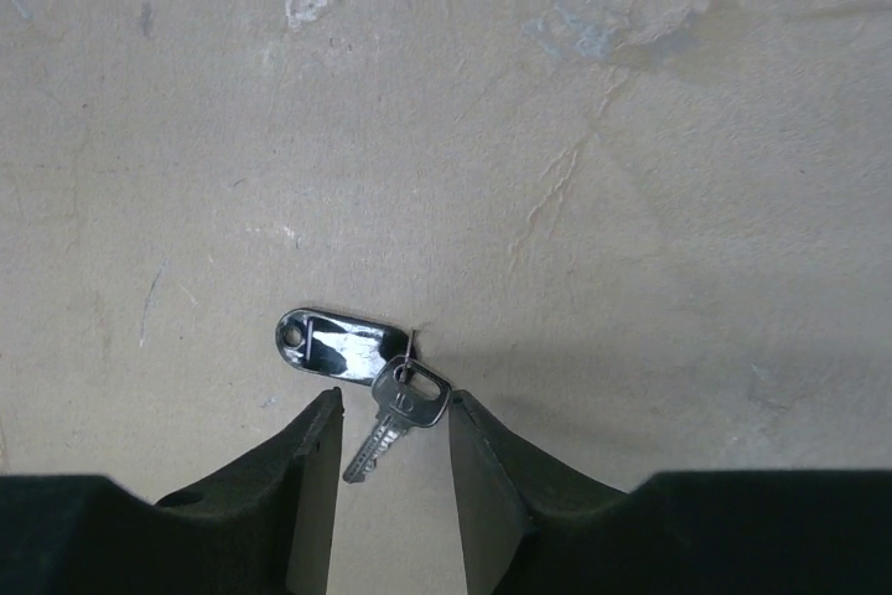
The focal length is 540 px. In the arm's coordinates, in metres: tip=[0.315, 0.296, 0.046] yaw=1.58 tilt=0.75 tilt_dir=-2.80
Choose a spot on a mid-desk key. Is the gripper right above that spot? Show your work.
Mid-desk key: pixel (376, 448)
Spot straight below the gripper: (420, 377)
Offset right in the picture ≈ -0.016 m
Offset up in the picture ≈ -0.026 m
Picture right, in the arm's axes = (cos(yaw), sin(yaw)) = (cos(1.58), sin(1.58)) = (-0.009, 1.000)
Picture up, in the arm's axes = (-sin(yaw), cos(yaw)) = (-1.000, -0.009)
Move = offset right × picture right + offset up × picture up = -0.016 × (-0.009, 1.000) + (-0.026) × (-1.000, -0.009) = (0.026, -0.016) m
Target = tip + move = (0.315, 0.296) + (0.026, -0.016) = (0.341, 0.280) m
Length of the move = √(0.026² + (-0.016)²) = 0.031 m
Lined up (within 0.02 m)? 0.031 ≥ 0.02, so no
